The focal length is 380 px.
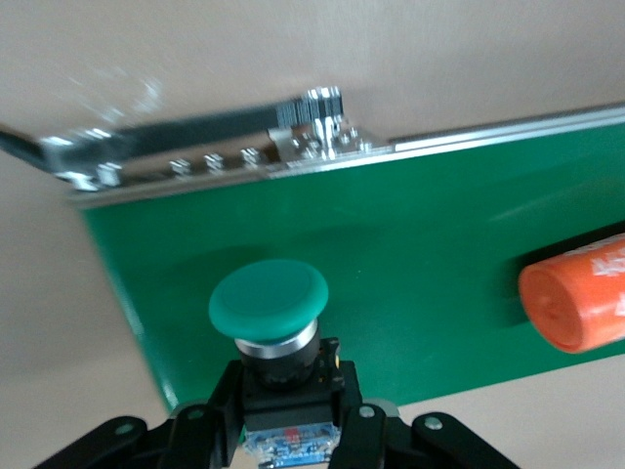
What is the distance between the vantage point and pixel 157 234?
15.8 cm

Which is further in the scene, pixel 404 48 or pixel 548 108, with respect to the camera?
pixel 548 108

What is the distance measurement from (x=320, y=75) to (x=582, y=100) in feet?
0.560

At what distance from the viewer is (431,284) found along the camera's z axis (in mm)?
190

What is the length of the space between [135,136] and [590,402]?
0.462m

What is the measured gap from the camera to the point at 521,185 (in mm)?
176

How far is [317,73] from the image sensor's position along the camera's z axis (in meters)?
0.207

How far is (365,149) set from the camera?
0.162 meters

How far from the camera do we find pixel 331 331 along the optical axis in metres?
0.192

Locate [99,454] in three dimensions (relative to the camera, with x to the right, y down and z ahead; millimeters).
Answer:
(-56, 55, 96)

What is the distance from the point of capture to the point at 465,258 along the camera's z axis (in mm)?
187

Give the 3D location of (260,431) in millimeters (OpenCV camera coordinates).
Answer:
(-19, 68, 133)

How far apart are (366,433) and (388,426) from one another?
13 mm

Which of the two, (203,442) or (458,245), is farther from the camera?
(458,245)

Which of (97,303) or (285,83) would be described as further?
(97,303)

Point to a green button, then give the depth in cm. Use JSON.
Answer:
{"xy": [269, 302], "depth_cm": 12.2}

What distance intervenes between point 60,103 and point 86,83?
17mm

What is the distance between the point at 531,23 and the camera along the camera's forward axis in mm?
214
